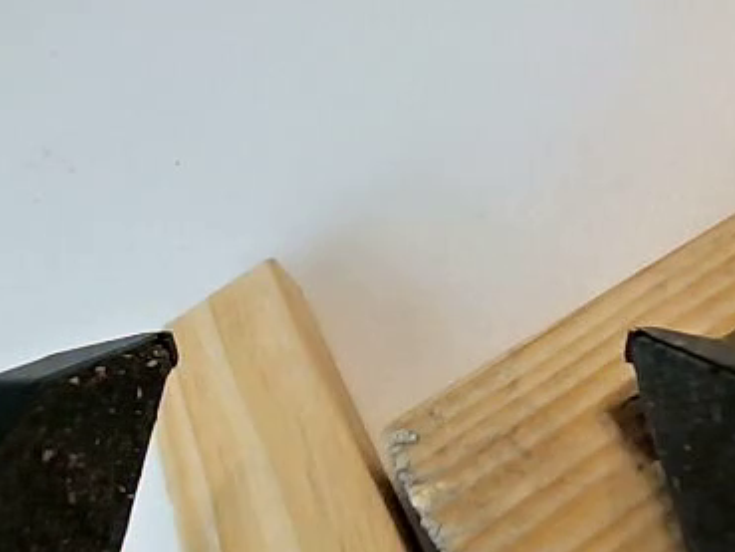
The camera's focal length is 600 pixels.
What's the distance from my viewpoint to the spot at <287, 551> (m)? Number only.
0.105
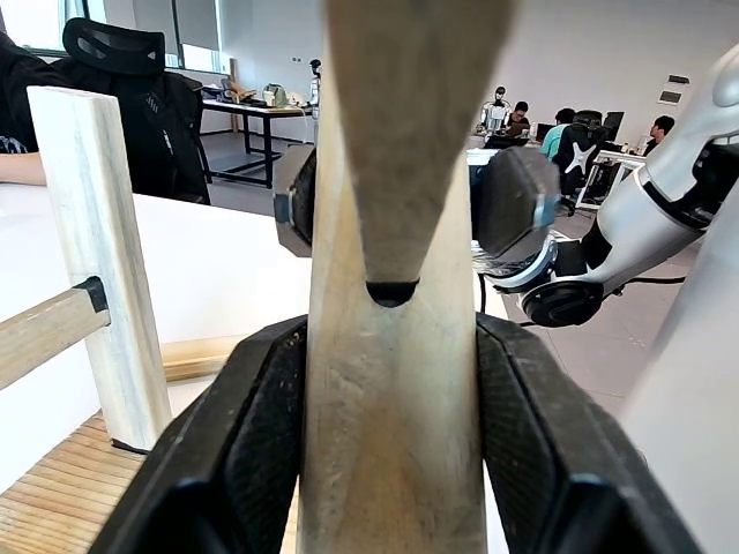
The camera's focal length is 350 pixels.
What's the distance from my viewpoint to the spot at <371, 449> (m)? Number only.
0.075
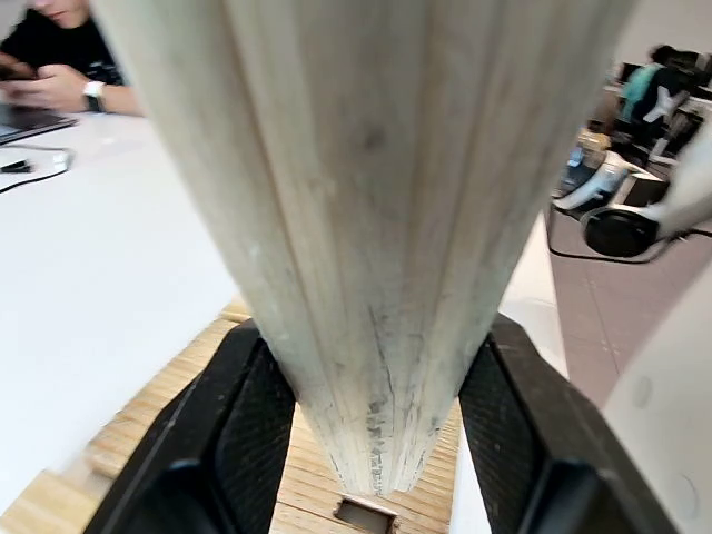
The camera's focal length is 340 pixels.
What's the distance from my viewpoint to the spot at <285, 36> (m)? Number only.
0.033
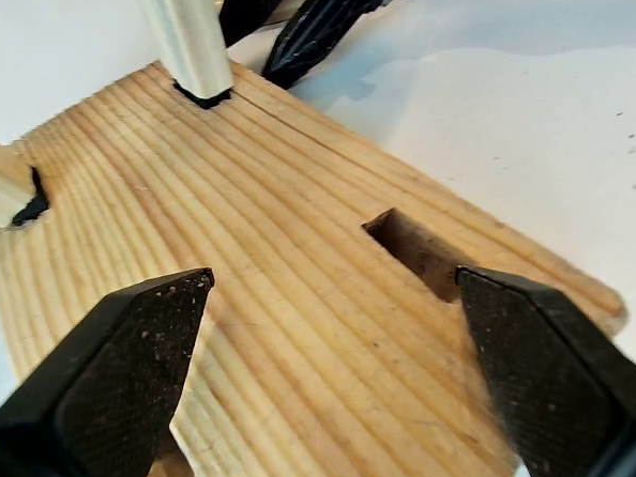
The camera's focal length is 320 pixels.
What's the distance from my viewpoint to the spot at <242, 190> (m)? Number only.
0.144
